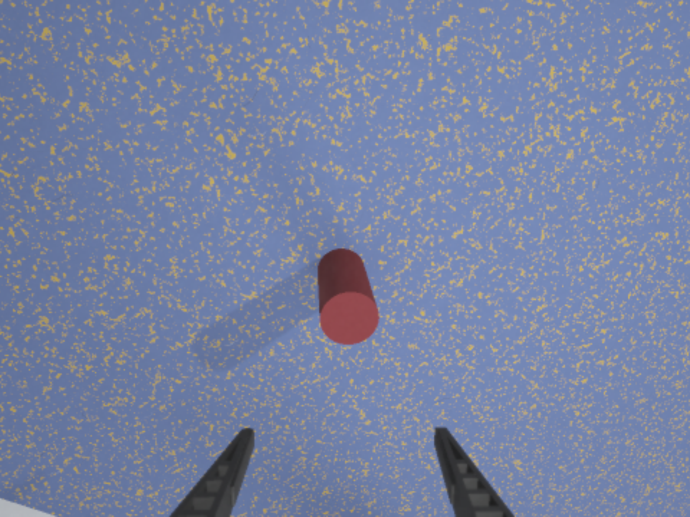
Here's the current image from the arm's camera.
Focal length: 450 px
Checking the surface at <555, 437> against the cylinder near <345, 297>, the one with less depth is the cylinder near <345, 297>.
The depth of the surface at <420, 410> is 15.8 inches.
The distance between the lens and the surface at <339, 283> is 11.2 inches.
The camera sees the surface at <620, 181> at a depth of 13.4 inches.
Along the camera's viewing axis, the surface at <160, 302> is 13.6 inches out.
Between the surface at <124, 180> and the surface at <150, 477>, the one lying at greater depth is the surface at <150, 477>.
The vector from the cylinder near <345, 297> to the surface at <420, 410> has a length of 7.3 inches.
